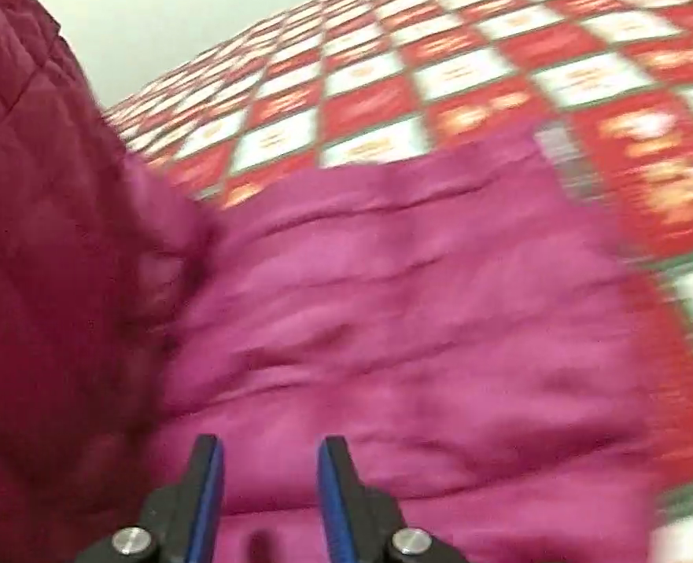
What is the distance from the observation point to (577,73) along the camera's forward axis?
0.994 ft

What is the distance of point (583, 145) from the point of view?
0.245 metres

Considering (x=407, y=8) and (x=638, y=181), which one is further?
(x=407, y=8)

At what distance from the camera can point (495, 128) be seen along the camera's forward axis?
0.293 m

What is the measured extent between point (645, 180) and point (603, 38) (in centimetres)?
20.9

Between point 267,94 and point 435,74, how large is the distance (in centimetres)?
23.2

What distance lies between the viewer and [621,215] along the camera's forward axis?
0.647 ft

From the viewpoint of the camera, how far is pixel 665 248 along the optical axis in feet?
0.573

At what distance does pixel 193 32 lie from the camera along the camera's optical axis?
5.489 feet

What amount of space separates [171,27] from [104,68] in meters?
0.357

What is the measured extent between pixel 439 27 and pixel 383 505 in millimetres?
532

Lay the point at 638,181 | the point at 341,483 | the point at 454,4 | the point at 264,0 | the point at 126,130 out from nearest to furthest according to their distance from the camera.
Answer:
1. the point at 341,483
2. the point at 638,181
3. the point at 454,4
4. the point at 126,130
5. the point at 264,0

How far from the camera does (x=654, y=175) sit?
20.5 cm

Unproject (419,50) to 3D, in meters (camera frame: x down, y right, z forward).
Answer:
(-0.235, 0.082, 0.452)

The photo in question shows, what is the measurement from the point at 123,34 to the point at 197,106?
54.97 inches

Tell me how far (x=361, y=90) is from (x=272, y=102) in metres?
0.127

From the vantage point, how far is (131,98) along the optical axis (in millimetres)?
1197

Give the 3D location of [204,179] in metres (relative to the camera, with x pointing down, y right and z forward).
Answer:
(-0.095, -0.127, 0.425)

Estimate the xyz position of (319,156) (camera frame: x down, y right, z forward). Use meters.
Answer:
(-0.095, -0.018, 0.362)

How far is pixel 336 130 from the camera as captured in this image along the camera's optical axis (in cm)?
38.3

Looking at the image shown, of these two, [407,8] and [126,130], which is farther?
[126,130]

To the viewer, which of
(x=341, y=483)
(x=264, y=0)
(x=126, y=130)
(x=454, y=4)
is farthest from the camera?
(x=264, y=0)

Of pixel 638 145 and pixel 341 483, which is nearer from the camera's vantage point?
pixel 341 483
